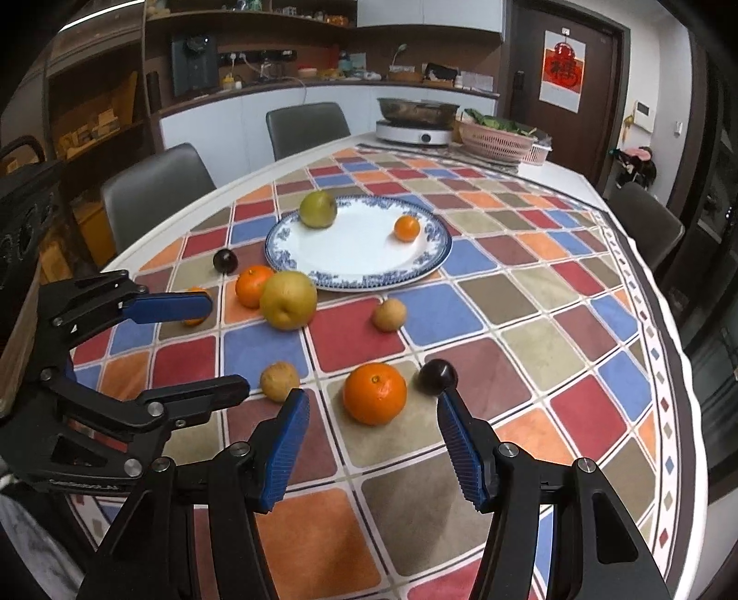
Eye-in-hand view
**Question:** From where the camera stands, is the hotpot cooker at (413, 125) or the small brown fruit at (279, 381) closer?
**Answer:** The small brown fruit

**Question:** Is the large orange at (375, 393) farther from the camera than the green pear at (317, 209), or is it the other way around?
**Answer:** The green pear

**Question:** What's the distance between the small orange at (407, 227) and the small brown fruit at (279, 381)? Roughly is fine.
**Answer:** About 0.22m

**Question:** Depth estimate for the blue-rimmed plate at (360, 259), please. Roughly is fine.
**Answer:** About 0.30m

